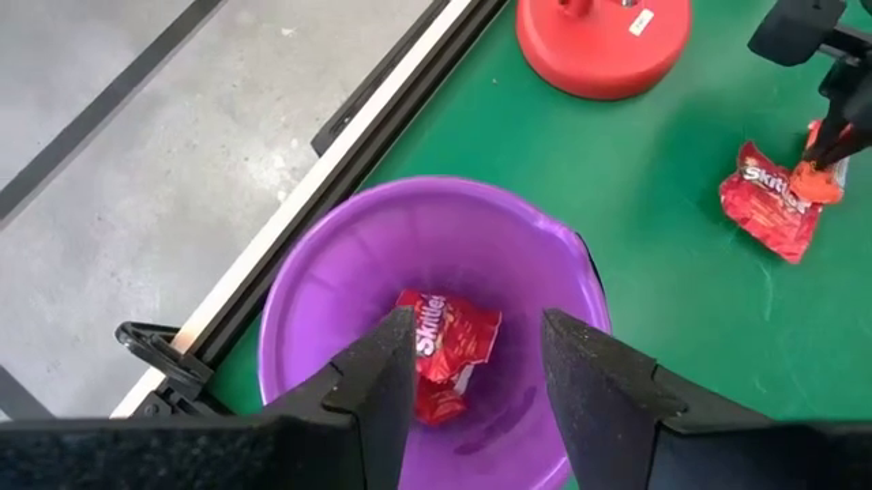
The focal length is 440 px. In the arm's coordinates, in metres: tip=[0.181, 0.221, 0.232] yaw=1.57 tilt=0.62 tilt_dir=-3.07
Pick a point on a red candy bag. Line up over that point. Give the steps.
Red candy bag: pixel (777, 217)
Where the gripper would land: (473, 354)
Offset right in the image ≈ 0.244 m
Offset up in the image ≈ 0.104 m
Image right, in the arm's axes = (cos(yaw), sin(yaw)) = (cos(1.57), sin(1.57)) = (0.001, 1.000)
Image up, in the arm's axes = (-sin(yaw), cos(yaw)) = (-1.000, 0.001)
Move = offset right × image right + offset up × image up = 0.244 × (0.001, 1.000) + 0.104 × (-1.000, 0.001) = (-0.104, 0.244) m
New position = tip + move = (0.181, 0.221) + (-0.104, 0.244) = (0.077, 0.465) m
Length of the move = √((-0.104)² + 0.244²) = 0.265 m
Lined up to begin with (within 0.02 m)? 0.265 ≥ 0.02, so no
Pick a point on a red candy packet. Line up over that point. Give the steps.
Red candy packet: pixel (455, 327)
Where the gripper would land: (473, 354)
Offset right in the image ≈ -0.012 m
Offset up in the image ≈ 0.018 m
Image right, in the arm's axes = (cos(yaw), sin(yaw)) = (cos(1.57), sin(1.57)) = (0.001, 1.000)
Image up, in the arm's axes = (-sin(yaw), cos(yaw)) = (-1.000, 0.001)
Move = offset right × image right + offset up × image up = -0.012 × (0.001, 1.000) + 0.018 × (-1.000, 0.001) = (-0.018, -0.012) m
New position = tip + move = (0.181, 0.221) + (-0.018, -0.012) = (0.163, 0.209) m
Length of the move = √((-0.018)² + (-0.012)²) = 0.022 m
Lined up to begin with (within 0.02 m)? 0.022 ≥ 0.02, so no
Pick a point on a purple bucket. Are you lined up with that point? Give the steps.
Purple bucket: pixel (433, 233)
Where the gripper would land: (473, 354)
Offset right in the image ≈ -0.023 m
Offset up in the image ≈ 0.069 m
Image right, in the arm's axes = (cos(yaw), sin(yaw)) = (cos(1.57), sin(1.57)) = (0.001, 1.000)
Image up, in the arm's axes = (-sin(yaw), cos(yaw)) = (-1.000, 0.001)
Move = offset right × image right + offset up × image up = -0.023 × (0.001, 1.000) + 0.069 × (-1.000, 0.001) = (-0.069, -0.023) m
New position = tip + move = (0.181, 0.221) + (-0.069, -0.023) = (0.112, 0.198) m
Length of the move = √((-0.069)² + (-0.023)²) = 0.073 m
Lined up (within 0.02 m)? 0.073 ≥ 0.02, so no
